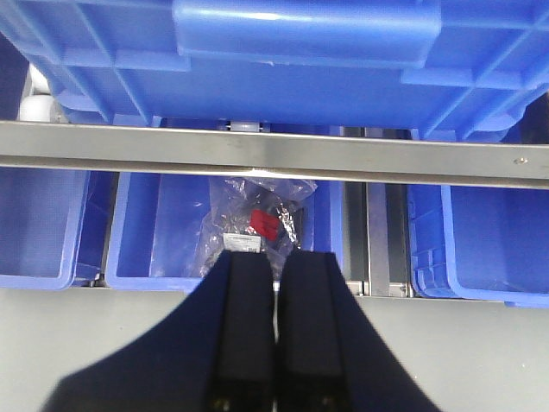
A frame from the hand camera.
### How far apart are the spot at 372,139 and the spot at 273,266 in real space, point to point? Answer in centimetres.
53.2 centimetres

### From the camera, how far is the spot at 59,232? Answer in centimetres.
83.2 centimetres

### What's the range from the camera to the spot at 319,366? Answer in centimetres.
7.7 centimetres

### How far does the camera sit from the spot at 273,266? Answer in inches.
31.5 inches

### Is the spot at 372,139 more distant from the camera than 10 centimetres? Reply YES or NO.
YES

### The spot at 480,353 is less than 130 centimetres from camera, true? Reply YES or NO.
YES

